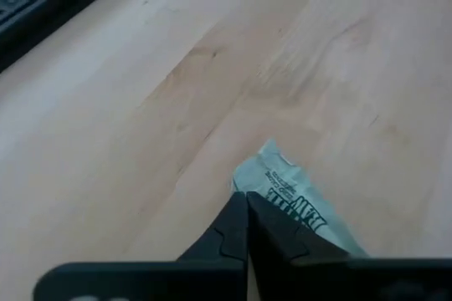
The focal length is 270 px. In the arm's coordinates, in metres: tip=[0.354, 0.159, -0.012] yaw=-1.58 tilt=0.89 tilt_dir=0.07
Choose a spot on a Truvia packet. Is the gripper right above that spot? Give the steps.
Truvia packet: pixel (283, 192)
Spot straight below the gripper: (243, 201)
Error right in the image: about 0.016 m
Error up in the image: about 0.001 m
Image right, in the arm's axes = (cos(yaw), sin(yaw)) = (cos(-1.58), sin(-1.58)) = (-0.009, -1.000)
Image up, in the arm's axes = (-sin(yaw), cos(yaw)) = (1.000, -0.009)
Move = error right * image right + error up * image up = 0.016 * (-0.009, -1.000) + 0.001 * (1.000, -0.009) = (0.001, -0.016) m
Goal = tip + move = (0.354, 0.159) + (0.001, -0.016) = (0.355, 0.143) m
Length of the move = sqrt(0.001^2 + (-0.016)^2) = 0.016 m
Lined up (within 0.02 m)? 0.016 < 0.02, so yes
